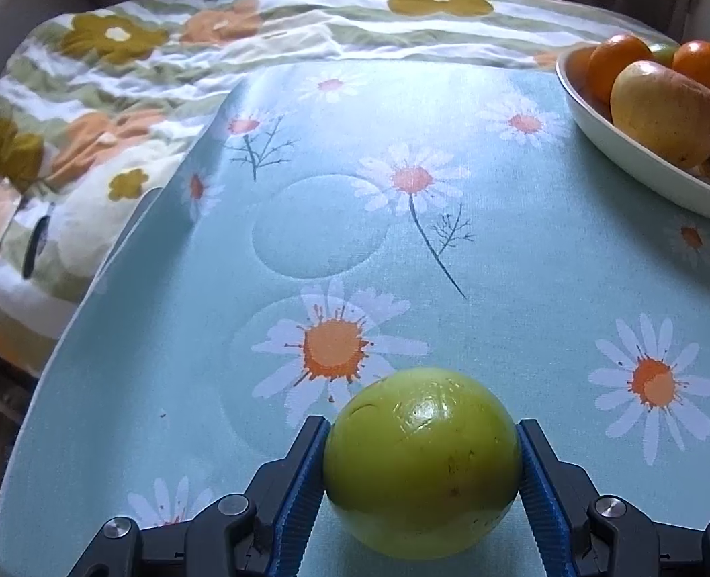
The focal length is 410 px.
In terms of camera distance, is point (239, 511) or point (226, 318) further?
point (226, 318)

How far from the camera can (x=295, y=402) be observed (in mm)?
150

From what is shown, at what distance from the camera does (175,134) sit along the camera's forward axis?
645mm

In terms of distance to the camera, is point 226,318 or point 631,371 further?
point 226,318

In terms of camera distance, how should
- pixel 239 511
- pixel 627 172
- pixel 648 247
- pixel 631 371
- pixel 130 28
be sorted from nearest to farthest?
pixel 239 511 < pixel 631 371 < pixel 648 247 < pixel 627 172 < pixel 130 28

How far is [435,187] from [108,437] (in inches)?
7.74

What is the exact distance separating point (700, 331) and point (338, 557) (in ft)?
0.598

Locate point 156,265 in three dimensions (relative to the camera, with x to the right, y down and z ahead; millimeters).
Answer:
(-97, -12, 184)

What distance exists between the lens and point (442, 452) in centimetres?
8.4

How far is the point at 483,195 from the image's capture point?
0.201 m

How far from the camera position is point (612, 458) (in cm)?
11.9

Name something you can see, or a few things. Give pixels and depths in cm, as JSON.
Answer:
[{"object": "flowered striped quilt", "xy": [109, 84], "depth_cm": 75.2}, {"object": "green apple", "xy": [420, 461], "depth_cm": 8.4}, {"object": "light blue daisy tablecloth", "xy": [528, 260], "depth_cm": 17.5}]

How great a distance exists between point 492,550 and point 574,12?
1.223 meters

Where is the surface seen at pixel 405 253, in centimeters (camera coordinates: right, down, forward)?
(2.2, -1.6, 18.4)

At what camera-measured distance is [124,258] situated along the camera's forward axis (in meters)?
0.159

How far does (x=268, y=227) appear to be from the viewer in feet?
0.670

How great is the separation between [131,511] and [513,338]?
16.9 centimetres

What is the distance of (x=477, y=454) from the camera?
0.085 metres
